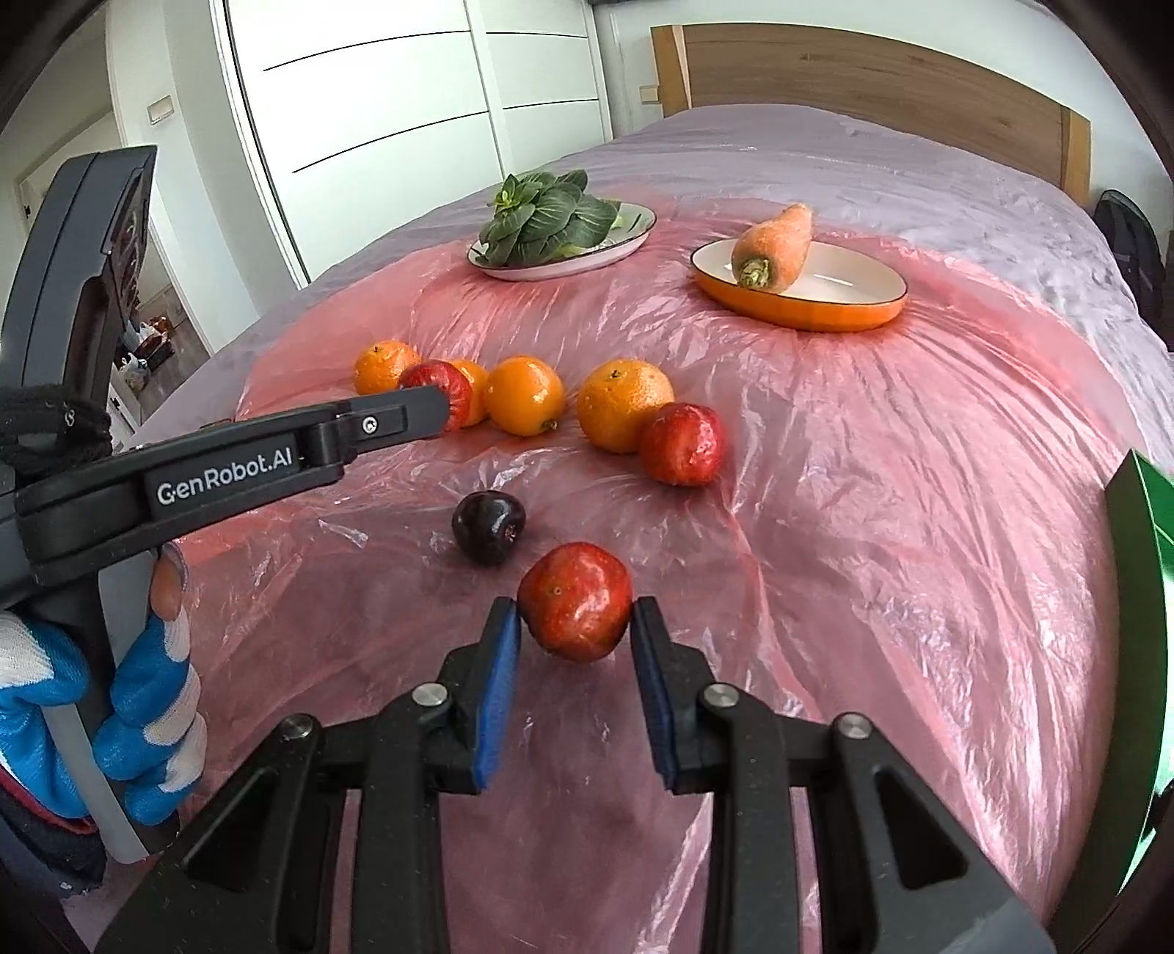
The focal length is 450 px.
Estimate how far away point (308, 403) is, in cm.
27.5
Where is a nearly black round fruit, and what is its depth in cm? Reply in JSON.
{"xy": [487, 528], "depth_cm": 16.4}
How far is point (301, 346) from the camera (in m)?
0.307
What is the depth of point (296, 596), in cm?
16.7
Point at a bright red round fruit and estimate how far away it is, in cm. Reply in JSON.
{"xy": [577, 601], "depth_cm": 11.0}
